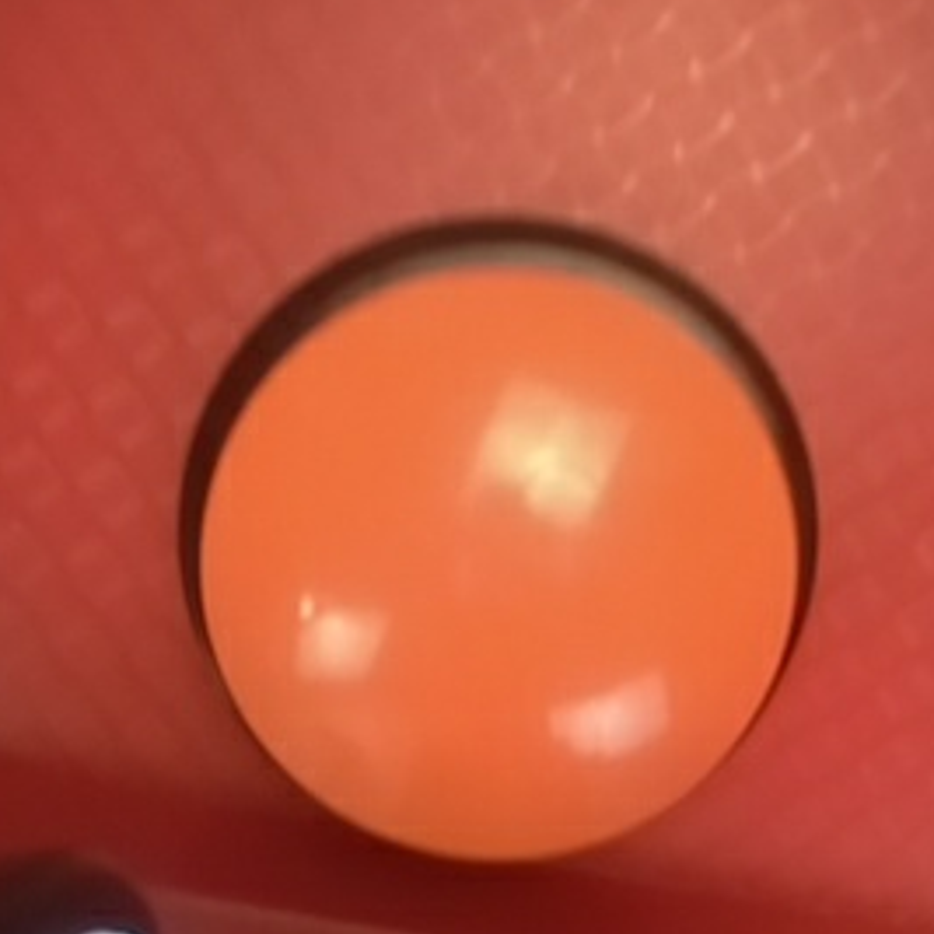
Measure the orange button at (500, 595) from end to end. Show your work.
Physical size: about 7.6 cm
Edges: (500, 236), (500, 858)
Apparent size = 858 - 236 = 622 px
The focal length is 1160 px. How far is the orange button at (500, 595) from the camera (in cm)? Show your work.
Distance = focal length * physical size / apparent size = 1160 * 7.6 / 622 = 14.2 cm
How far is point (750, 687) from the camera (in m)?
0.14
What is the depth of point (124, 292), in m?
0.16
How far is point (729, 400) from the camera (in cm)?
13.7
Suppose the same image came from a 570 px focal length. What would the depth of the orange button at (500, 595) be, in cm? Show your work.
Distance = focal length * physical size / apparent size = 570 * 7.6 / 622 = 7.0 cm
